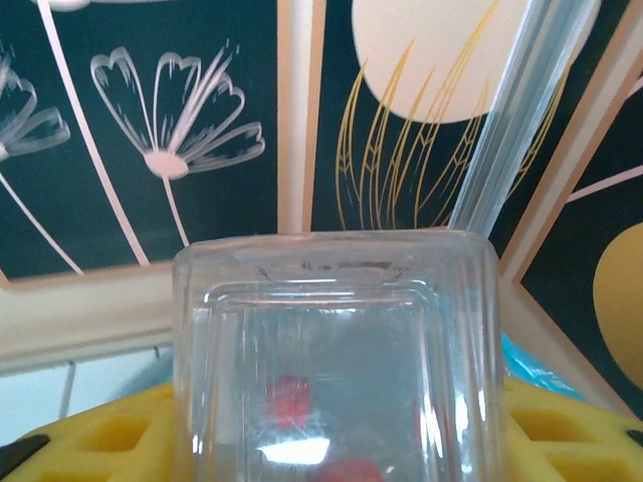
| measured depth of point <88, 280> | 47.2 centimetres |
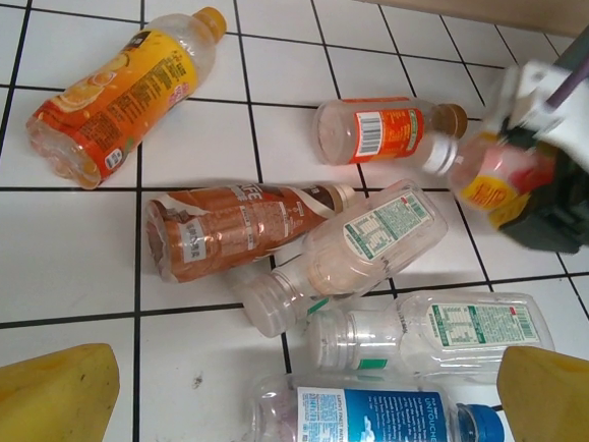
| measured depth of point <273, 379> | 27.0 centimetres |
